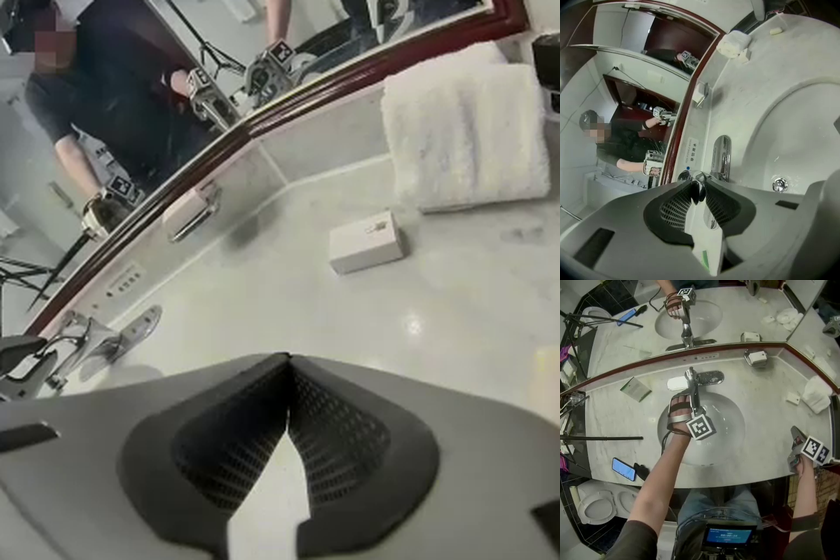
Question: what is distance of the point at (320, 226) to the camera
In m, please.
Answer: 0.321 m from the camera.

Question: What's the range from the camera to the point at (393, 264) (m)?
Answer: That's 0.228 m.

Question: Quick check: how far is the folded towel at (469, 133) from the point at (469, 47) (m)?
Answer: It's about 0.103 m.

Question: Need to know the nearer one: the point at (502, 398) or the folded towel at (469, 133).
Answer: I'd say the point at (502, 398).

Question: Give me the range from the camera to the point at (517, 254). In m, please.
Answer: Roughly 0.157 m from the viewpoint.

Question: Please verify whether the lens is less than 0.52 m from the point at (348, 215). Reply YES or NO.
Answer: YES

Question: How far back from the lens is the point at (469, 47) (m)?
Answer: Looks like 0.150 m.

